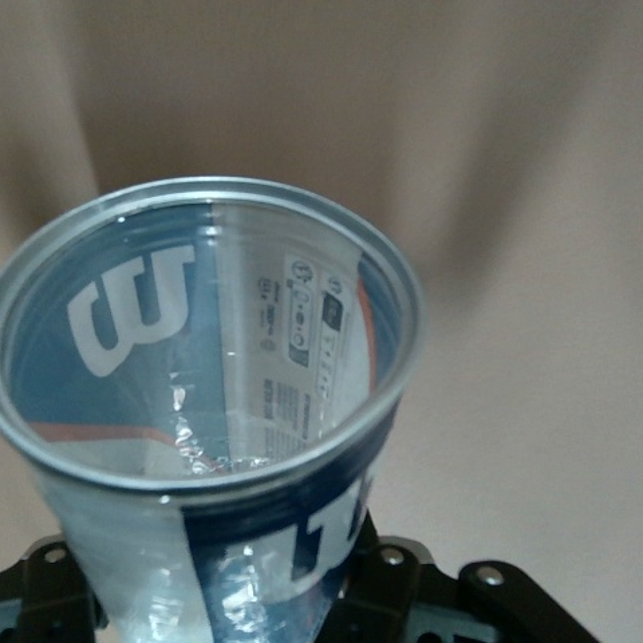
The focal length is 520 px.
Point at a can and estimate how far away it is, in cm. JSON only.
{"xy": [194, 347], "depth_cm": 13.9}
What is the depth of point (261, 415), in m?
0.16
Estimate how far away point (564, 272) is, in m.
0.15
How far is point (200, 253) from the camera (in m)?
0.12
